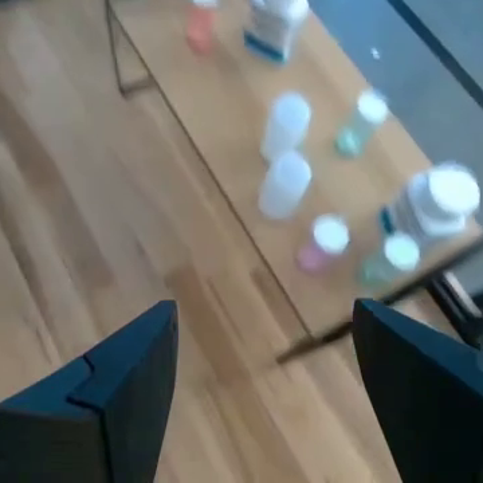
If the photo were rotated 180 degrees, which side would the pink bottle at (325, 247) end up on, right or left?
left
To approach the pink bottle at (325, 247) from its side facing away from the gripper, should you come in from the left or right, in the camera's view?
right
